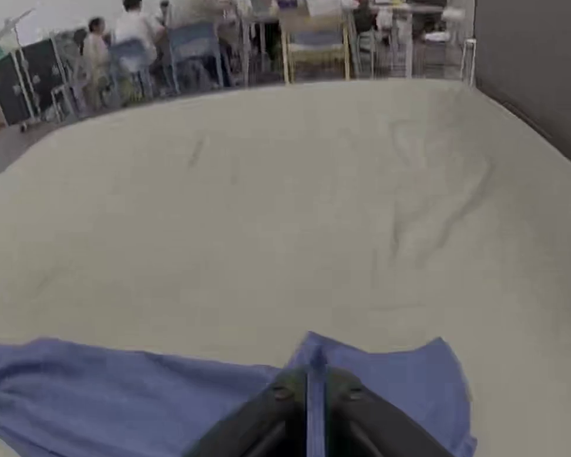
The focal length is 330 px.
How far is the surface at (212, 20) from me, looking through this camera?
2.605 meters
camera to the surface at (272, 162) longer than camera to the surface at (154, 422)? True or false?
true
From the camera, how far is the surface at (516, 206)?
0.503 meters
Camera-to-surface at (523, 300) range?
0.355 meters
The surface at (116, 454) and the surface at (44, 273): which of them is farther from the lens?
the surface at (44, 273)
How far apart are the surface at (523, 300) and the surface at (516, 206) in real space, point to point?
0.225 meters
